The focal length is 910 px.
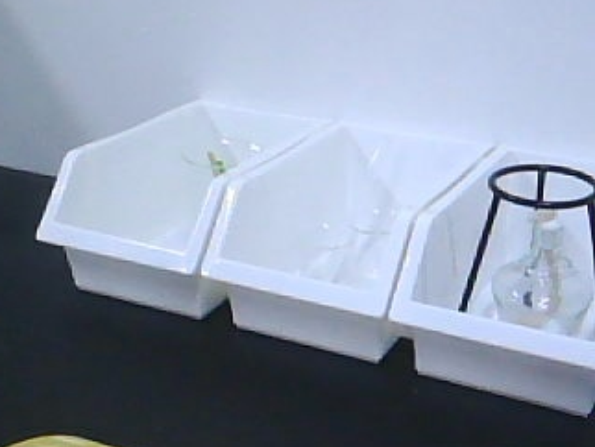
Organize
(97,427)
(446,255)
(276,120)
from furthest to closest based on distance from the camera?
(276,120) > (446,255) > (97,427)

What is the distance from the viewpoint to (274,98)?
900mm

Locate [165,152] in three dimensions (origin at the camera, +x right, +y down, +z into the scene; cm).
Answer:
(-12.3, -6.6, 88.6)

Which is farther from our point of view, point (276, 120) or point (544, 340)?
point (276, 120)

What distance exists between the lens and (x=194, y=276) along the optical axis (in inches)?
28.51

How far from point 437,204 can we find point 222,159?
1.049 feet

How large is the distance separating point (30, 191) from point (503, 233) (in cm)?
58.2

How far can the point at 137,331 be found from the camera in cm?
74.2

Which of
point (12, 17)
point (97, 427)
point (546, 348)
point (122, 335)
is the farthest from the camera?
point (12, 17)

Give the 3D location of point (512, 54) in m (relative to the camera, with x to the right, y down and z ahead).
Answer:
(0.181, -0.142, 0.765)

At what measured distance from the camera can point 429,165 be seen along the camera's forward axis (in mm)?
827

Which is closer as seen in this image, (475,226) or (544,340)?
(544,340)

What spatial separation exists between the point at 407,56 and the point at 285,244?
0.657 feet

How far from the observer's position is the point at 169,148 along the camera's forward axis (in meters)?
0.89

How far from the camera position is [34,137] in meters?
1.08

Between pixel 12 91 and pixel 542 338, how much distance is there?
0.71m

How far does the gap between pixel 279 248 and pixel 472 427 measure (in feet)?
0.82

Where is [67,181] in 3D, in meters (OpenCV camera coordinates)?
(-0.190, -0.034, 0.789)

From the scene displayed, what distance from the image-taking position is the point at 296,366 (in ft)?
2.24

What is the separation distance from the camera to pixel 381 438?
0.59 metres

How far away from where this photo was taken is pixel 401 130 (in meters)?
0.84

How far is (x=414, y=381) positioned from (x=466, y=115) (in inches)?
10.51

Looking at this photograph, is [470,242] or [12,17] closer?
[470,242]
